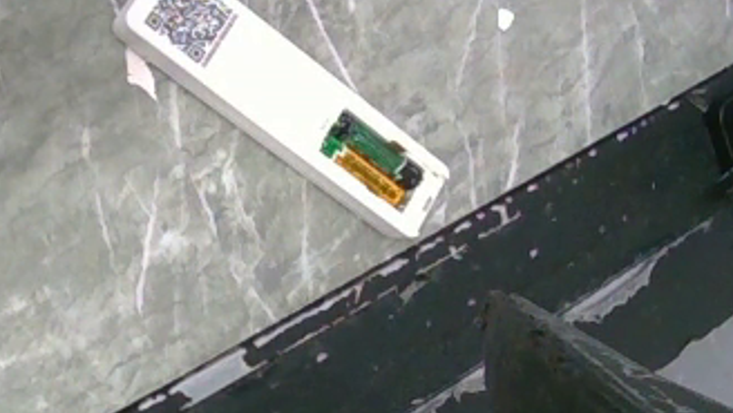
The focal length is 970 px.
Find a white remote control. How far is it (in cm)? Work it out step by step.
Location: (262, 85)
Opposite edges: (255, 140), (314, 61)
Size in pixels = sqrt((314 - 255)^2 + (140 - 61)^2) = 99 px
Actual size ≈ 3.9 cm
Depth = focal length * actual size / size in pixels = 970 * 3.9 / 99 = 38.2 cm
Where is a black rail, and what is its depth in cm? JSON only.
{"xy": [416, 349], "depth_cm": 41.8}
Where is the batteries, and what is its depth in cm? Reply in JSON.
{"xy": [372, 157], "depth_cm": 38.8}
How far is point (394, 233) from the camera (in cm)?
40.1
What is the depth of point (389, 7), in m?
0.416
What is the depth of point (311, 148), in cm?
37.8
